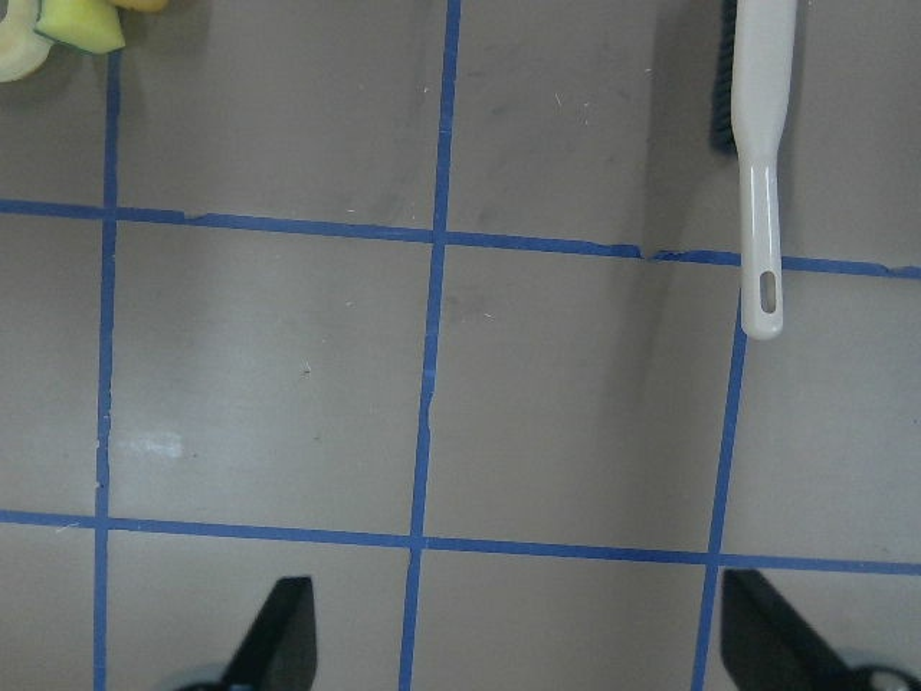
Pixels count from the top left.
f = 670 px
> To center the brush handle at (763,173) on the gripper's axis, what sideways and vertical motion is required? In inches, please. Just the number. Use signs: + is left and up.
(-7.3, 5.7)
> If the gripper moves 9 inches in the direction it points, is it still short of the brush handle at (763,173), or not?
Yep.
